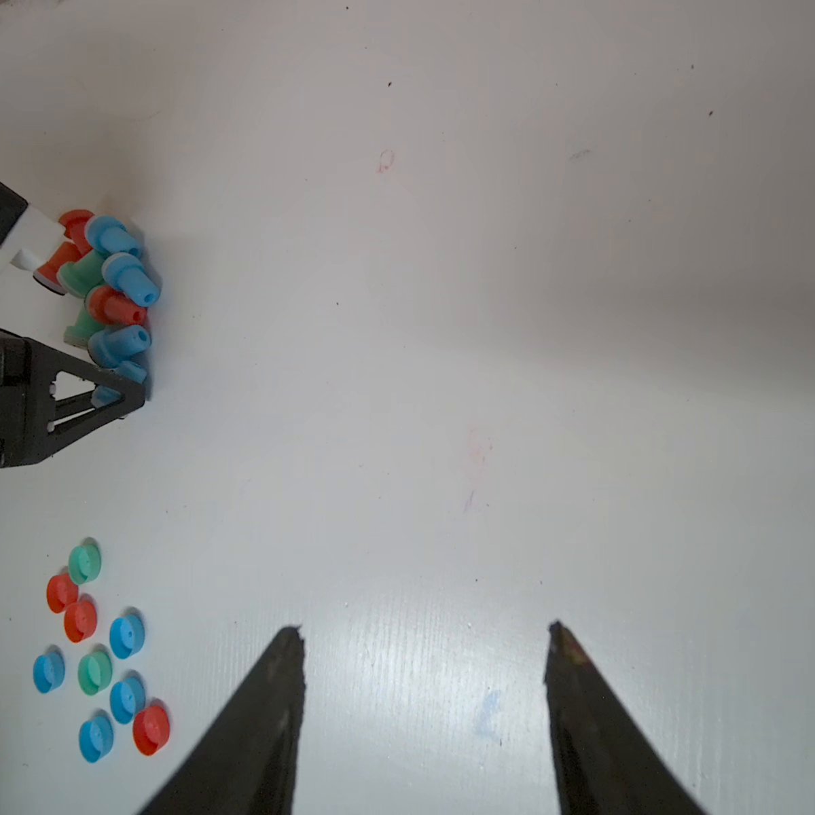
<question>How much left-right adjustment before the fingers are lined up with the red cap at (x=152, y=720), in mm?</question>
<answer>185 millimetres left</answer>
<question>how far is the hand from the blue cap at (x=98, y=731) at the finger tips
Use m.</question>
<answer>0.368 metres</answer>
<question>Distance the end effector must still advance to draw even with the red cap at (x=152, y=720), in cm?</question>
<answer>12.1 centimetres</answer>
